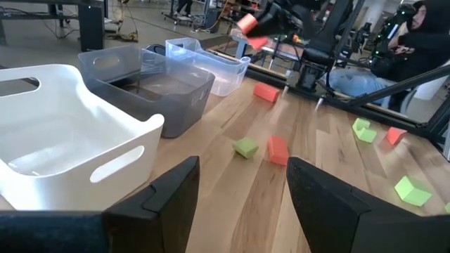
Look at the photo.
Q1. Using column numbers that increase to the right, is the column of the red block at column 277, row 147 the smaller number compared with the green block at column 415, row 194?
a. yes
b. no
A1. a

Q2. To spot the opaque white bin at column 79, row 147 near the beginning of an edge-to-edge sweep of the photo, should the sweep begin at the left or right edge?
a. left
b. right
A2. a

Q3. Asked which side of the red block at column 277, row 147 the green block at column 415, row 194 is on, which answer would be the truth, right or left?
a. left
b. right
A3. b

